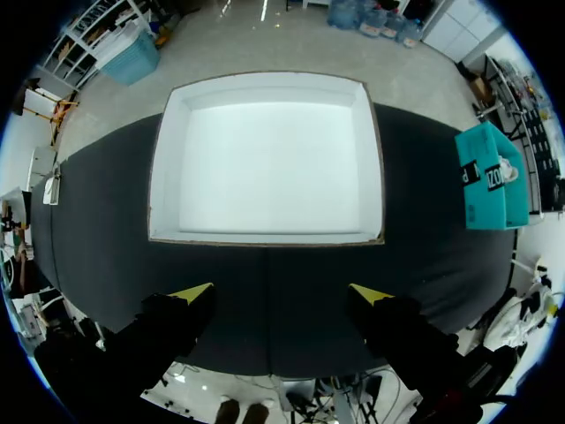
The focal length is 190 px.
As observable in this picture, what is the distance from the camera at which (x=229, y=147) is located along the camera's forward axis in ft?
1.147

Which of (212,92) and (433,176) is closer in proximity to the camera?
(212,92)

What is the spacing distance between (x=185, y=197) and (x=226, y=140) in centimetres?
14.5

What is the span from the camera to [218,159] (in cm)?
35.0

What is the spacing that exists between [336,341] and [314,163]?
15.58 inches

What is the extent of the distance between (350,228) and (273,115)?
28.0 centimetres

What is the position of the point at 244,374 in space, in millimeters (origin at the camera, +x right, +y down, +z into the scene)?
(-102, 414, 349)

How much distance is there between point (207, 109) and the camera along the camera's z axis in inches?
13.80

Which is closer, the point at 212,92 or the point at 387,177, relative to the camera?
the point at 212,92

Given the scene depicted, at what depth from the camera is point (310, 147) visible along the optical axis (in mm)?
349

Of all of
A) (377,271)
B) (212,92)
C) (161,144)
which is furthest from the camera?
(377,271)

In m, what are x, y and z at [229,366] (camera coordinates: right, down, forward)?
(-0.136, 0.382, 0.349)

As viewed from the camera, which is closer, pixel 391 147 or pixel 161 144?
pixel 161 144

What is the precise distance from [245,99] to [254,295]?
0.409 metres

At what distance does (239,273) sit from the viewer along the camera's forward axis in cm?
35.0

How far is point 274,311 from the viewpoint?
1.147 feet

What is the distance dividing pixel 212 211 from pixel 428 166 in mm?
517

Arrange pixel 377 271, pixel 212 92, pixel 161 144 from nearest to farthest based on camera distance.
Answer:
pixel 161 144, pixel 212 92, pixel 377 271

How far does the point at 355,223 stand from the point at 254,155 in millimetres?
239

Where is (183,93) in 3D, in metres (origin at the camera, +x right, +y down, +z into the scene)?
(-0.200, -0.248, 0.273)

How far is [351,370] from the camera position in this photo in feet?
1.140

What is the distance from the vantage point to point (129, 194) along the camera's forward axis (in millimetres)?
354

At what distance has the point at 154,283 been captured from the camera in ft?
1.153
